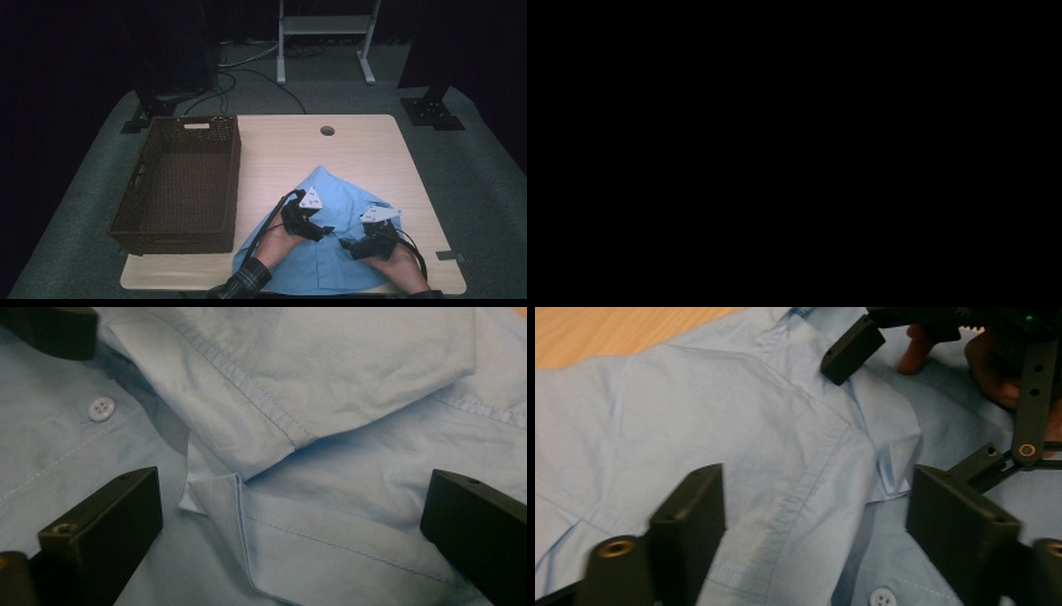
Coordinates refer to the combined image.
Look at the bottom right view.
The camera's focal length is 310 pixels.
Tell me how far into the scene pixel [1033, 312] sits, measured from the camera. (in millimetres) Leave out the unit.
131
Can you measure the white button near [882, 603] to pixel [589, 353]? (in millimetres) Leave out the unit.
240
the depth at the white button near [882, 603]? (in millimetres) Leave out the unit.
129
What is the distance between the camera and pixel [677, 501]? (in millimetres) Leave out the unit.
74
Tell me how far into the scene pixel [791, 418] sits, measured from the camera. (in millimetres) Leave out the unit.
183
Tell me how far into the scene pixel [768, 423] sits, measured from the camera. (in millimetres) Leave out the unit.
175
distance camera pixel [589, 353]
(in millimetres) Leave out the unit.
210
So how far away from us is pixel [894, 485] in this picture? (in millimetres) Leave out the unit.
162
